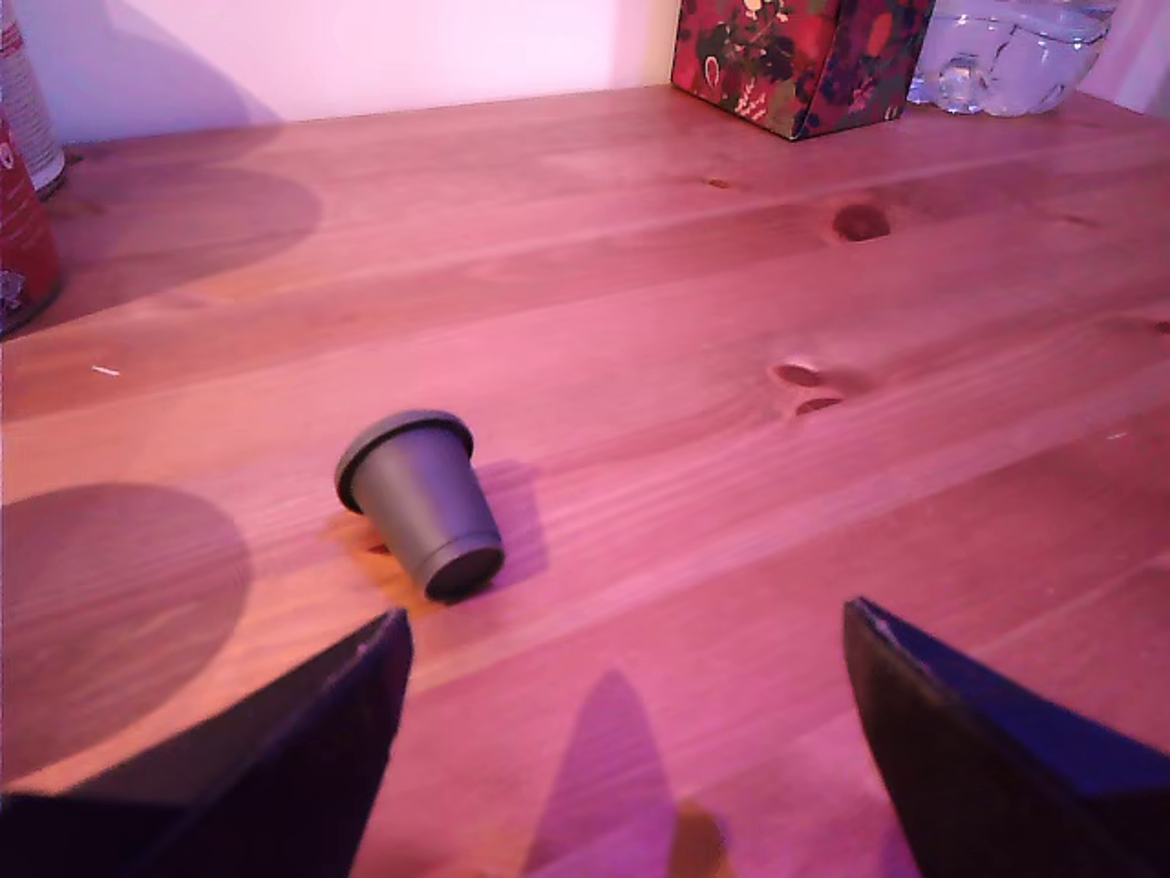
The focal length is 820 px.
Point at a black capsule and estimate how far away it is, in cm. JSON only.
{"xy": [419, 498], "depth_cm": 19.5}
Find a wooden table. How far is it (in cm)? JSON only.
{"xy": [732, 273], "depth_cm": 35.1}
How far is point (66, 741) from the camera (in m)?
0.170
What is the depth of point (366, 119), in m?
0.472
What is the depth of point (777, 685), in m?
0.191
